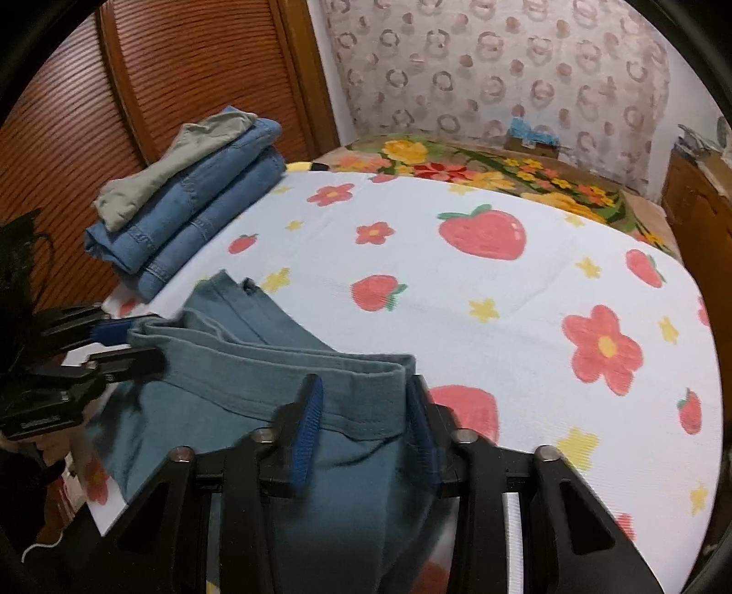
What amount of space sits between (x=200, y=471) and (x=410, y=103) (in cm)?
215.0

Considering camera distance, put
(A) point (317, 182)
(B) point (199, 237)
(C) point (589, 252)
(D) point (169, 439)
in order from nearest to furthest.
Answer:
(D) point (169, 439) → (C) point (589, 252) → (B) point (199, 237) → (A) point (317, 182)

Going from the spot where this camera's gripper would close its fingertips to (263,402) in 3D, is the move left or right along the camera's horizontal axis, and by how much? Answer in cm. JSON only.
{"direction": "left", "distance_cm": 5.3}

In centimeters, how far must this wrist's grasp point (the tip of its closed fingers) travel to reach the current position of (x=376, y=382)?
0.8

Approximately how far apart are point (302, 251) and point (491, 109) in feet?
6.13

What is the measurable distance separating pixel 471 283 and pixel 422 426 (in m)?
0.14

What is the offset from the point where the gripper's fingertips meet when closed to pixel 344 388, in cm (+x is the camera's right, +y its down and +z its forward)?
(-0.9, -0.2, 0.4)

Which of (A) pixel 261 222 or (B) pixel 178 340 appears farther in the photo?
(A) pixel 261 222

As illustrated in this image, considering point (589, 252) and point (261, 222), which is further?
point (261, 222)

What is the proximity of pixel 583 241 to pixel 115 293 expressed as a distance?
1.752 ft

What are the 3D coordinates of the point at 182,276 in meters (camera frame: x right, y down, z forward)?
(-0.187, -0.041, 0.257)

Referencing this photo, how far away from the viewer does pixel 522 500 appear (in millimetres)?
63

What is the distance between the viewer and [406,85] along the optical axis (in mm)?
1462

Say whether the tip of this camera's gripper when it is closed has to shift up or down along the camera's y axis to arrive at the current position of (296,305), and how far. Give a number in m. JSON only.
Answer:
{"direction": "up", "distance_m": 0.044}

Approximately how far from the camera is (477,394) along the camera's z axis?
0.15 meters

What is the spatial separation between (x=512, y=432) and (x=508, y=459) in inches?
2.78

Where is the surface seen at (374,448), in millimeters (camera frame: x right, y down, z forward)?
(6, 63, 125)

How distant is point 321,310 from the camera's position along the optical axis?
19.6 centimetres

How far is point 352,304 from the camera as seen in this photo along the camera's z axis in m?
0.20

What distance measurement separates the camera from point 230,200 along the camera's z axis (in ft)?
0.96

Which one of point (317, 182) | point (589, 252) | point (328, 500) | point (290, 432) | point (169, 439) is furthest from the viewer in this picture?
point (317, 182)

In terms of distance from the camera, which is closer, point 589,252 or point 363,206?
point 589,252

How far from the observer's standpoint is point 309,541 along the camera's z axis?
93 mm

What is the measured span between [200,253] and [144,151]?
2.089ft

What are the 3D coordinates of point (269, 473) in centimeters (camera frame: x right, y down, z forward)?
(-2.4, 4.2, 6.5)

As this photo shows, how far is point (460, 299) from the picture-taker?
0.19 metres

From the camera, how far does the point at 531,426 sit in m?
0.13
